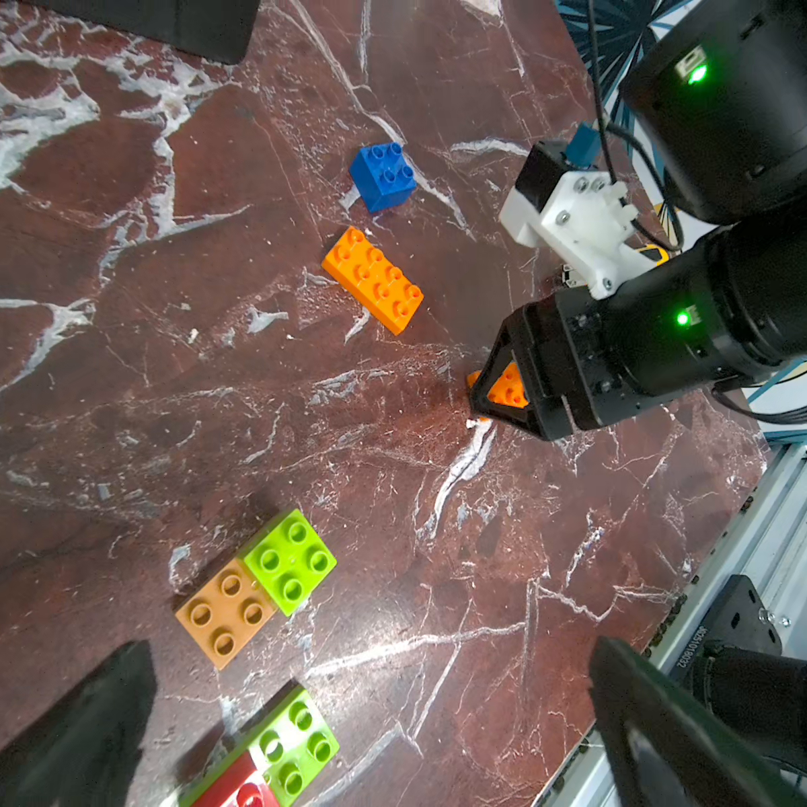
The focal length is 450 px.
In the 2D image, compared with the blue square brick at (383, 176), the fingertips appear lower.
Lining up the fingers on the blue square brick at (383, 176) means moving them 9 millimeters right and 78 millimeters up.
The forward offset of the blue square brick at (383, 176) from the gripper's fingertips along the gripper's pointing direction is 257 millimeters.
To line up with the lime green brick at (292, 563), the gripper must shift left.
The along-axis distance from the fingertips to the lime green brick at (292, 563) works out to 89 millimeters.
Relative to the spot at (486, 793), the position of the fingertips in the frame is higher.
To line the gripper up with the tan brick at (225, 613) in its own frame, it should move 65 millimeters left and 85 millimeters down.
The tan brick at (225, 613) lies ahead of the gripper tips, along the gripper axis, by 80 millimeters.
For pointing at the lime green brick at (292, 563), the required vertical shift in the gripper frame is down.
